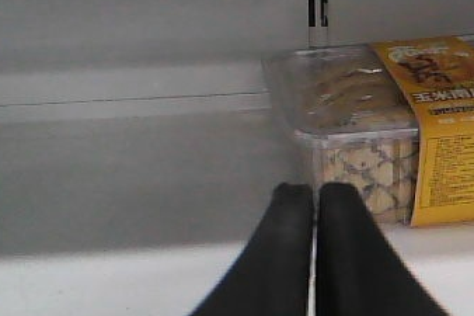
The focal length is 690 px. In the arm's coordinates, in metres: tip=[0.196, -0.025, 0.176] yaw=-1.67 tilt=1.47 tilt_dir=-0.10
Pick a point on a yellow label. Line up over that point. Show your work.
Yellow label: pixel (442, 117)
Where the gripper would land: below the image
Error right in the image ≈ 0.080 m
Error up in the image ≈ 0.283 m
Image right, in the arm's axes = (cos(yaw), sin(yaw)) = (cos(-1.67), sin(-1.67)) = (-0.099, -0.995)
Image up, in the arm's axes = (-sin(yaw), cos(yaw)) = (0.995, -0.099)
Move = error right × image right + error up × image up = 0.080 × (-0.099, -0.995) + 0.283 × (0.995, -0.099) = (0.274, -0.108) m
Target = tip + move = (0.196, -0.025) + (0.274, -0.108) = (0.470, -0.133) m
Distance to move = √(0.274² + (-0.108)²) = 0.295 m
Already lined up (within 0.02 m)? 0.295 ≥ 0.02, so no
